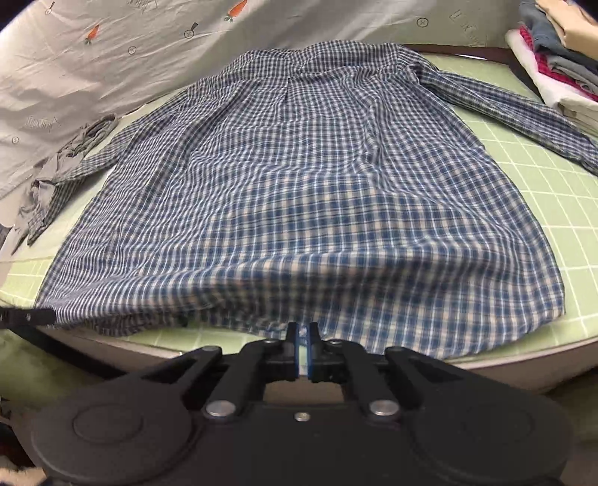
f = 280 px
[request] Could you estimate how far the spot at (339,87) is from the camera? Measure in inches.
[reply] 14.5 in
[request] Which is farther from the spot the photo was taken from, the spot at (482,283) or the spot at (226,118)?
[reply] The spot at (226,118)
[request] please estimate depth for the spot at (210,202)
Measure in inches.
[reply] 9.8 in
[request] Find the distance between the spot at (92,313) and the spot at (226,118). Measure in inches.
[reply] 12.6 in
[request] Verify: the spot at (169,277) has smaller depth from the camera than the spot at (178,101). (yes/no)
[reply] Yes
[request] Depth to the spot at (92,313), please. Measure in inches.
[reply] 7.6 in
